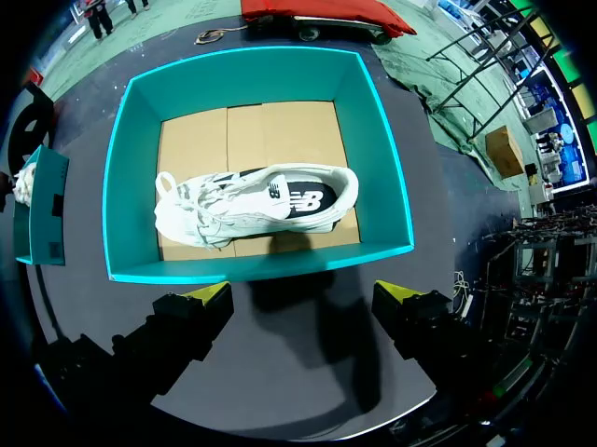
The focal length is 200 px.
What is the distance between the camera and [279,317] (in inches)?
11.83

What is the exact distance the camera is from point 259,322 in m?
0.29

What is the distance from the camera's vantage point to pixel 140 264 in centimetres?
21.1

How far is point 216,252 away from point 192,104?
272mm

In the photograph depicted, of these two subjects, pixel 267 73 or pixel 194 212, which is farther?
pixel 267 73

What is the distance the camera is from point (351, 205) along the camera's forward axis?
0.22 m

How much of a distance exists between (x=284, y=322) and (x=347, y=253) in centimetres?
18.0

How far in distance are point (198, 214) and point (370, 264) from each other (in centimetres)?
29.2

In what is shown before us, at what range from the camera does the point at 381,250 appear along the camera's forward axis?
201mm

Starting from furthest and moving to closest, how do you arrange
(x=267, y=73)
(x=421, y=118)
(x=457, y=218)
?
(x=457, y=218), (x=421, y=118), (x=267, y=73)

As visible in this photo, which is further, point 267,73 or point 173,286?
point 173,286

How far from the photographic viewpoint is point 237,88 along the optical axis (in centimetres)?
27.6

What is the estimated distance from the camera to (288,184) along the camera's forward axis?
272 millimetres

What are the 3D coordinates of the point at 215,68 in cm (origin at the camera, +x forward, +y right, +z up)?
(21.6, -13.2, 22.1)

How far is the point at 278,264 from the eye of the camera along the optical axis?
0.21m

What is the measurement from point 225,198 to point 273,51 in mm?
222

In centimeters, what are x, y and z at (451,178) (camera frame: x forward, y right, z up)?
(136.5, 130.4, 32.0)

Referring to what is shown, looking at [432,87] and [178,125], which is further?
[432,87]

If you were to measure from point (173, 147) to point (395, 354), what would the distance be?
0.63 m

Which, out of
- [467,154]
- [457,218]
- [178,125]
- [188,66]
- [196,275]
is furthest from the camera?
[467,154]

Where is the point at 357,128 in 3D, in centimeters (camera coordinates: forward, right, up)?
(28.6, 8.7, 13.7)

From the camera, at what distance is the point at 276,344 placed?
0.962 feet

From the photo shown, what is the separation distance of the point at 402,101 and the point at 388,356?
62.2 cm
